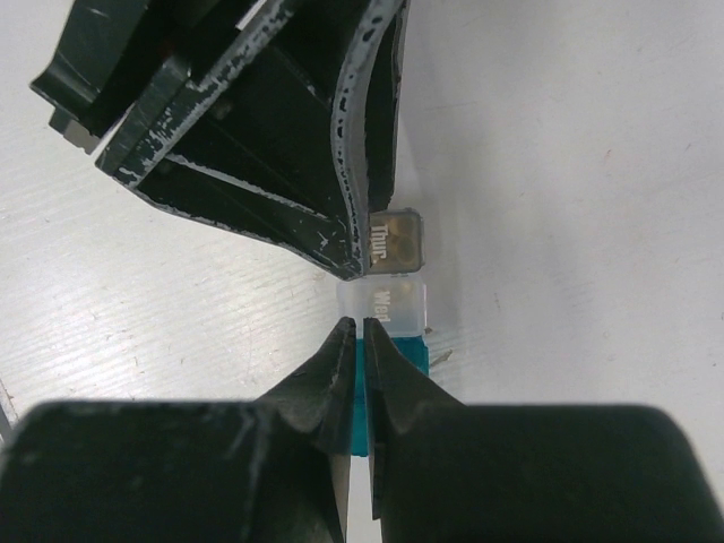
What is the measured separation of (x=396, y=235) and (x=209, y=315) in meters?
0.107

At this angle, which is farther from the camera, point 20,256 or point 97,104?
point 20,256

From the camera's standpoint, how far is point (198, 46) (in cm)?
8.2

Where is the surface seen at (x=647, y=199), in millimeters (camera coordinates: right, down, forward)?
(133, -35, 204)

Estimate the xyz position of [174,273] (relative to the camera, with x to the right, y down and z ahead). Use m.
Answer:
(-0.097, -0.001, 0.225)

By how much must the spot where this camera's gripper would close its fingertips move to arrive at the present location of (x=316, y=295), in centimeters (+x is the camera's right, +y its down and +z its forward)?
(-2.2, -0.7, 7.2)

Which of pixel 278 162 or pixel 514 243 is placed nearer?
pixel 278 162

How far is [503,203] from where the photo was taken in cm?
20.9

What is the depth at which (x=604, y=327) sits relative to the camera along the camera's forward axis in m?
0.213

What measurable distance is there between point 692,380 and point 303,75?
23.3 centimetres

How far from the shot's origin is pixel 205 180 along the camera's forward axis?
125 mm

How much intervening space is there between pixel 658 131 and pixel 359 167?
16.6cm

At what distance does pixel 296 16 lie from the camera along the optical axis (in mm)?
81

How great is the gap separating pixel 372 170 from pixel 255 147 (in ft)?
0.192

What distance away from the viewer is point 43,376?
239 millimetres

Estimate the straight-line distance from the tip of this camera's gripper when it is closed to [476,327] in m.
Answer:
0.090

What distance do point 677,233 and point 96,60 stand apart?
23.4 cm

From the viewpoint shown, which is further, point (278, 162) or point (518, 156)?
point (518, 156)

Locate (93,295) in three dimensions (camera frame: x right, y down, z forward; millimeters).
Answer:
(-143, 11, 230)

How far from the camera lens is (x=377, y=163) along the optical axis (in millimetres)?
159

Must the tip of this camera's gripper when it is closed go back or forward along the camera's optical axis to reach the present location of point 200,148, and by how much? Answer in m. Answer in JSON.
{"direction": "back", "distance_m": 0.043}

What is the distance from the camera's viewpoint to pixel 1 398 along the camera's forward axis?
0.244 meters

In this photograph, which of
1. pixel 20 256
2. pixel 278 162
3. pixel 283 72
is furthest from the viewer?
pixel 20 256

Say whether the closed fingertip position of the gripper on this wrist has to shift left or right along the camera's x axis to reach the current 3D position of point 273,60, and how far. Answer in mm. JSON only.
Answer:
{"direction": "left", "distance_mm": 17}

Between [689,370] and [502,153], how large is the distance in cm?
14.0

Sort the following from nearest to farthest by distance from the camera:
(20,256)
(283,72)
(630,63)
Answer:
(283,72) < (630,63) < (20,256)

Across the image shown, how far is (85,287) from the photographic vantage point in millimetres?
230
